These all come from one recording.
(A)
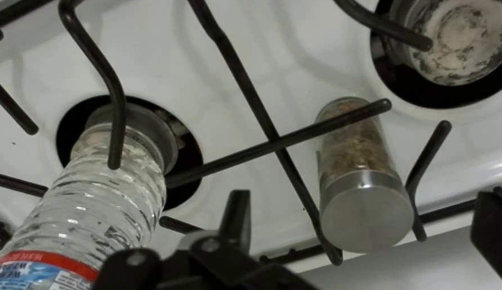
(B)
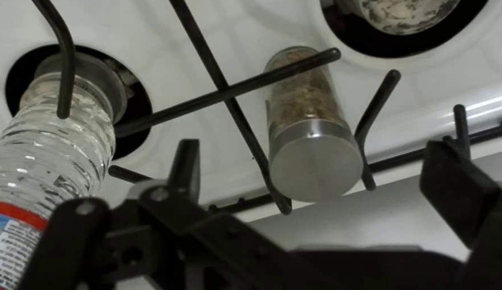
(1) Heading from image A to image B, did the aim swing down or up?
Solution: down
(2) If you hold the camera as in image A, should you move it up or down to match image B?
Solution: down
